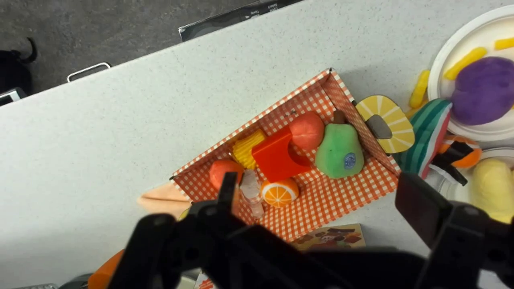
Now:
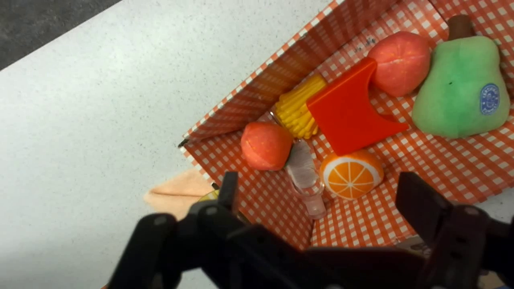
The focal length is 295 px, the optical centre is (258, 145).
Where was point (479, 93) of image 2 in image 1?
[344, 158]
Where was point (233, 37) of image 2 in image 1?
[205, 98]
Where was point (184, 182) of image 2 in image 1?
[167, 190]
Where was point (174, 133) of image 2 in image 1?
[160, 157]
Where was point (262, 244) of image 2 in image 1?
on the gripper
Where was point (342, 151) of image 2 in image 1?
[273, 180]
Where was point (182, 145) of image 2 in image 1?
[172, 178]
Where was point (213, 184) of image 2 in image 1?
[192, 202]
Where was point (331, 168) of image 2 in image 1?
[266, 189]
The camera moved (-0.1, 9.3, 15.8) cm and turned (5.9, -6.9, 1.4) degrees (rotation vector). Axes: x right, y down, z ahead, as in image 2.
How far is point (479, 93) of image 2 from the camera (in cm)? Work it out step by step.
In image 1: (344, 158)
Lens distortion: small
With the camera's turn undone = (344, 158) rotated by (-5.9, 6.9, -1.4) degrees = (386, 187)
Parallax in y = 187 - 93 = 94 px
Pixels from centre = 187 - 145 = 42 px
Depth = (focal length * move down - pixels from centre * move ahead) / parallax = (295 * 9.3 - 42 * 15.8) / 94 = (2743.5 - 663.6) / 94 = 2079.9 / 94 = 22.1 cm
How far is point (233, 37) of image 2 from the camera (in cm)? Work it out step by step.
In image 1: (205, 98)
Lens distortion: small
With the camera's turn undone = (205, 98) rotated by (-5.9, 6.9, -1.4) degrees = (241, 130)
Parallax in y = 130 - 37 = 93 px
Pixels from centre = 130 - 145 = -15 px
Depth = (focal length * move down - pixels from centre * move ahead) / parallax = (295 * 9.3 - (-15) * 15.8) / 93 = (2743.5 - (-237)) / 93 = 2980.5 / 93 = 32.0 cm
